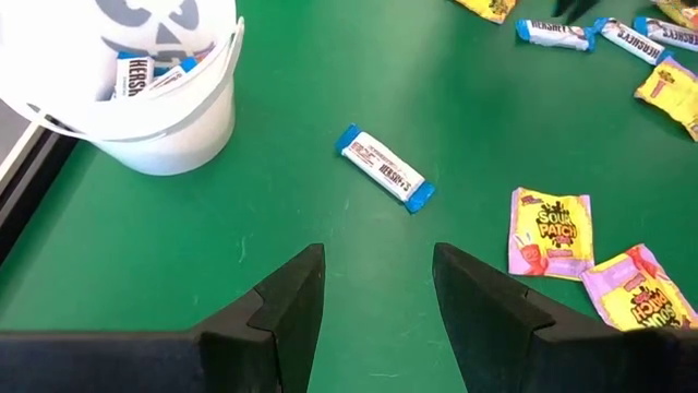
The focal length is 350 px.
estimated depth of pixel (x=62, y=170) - 285 mm
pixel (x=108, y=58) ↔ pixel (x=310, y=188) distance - 199 mm
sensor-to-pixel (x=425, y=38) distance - 387 mm
